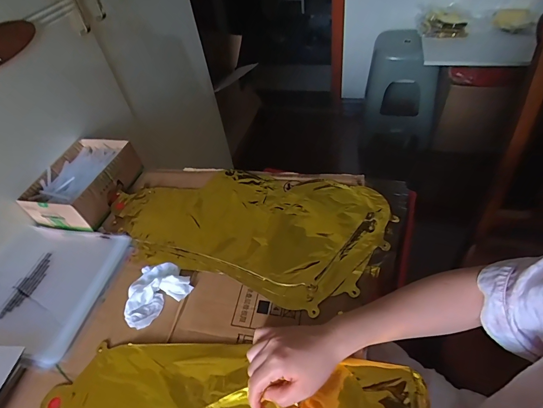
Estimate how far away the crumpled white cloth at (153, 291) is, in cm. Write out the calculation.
Edges: (127, 324), (189, 277)
Physical span ≈ 11.2 cm
Span in pixels = √((189 - 127)² + (324 - 277)²) = 78 px
Focal length ≈ 330 px
Depth = focal length × physical span / span in pixels = 330 × 11.2 / 78 = 47.4 cm
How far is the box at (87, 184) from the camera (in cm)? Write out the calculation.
Edges: (127, 140), (42, 225)
Physical span ≈ 23.3 cm
Span in pixels = √((127 - 42)² + (225 - 140)²) = 120 px
Depth = focal length × physical span / span in pixels = 330 × 23.3 / 120 = 64.1 cm
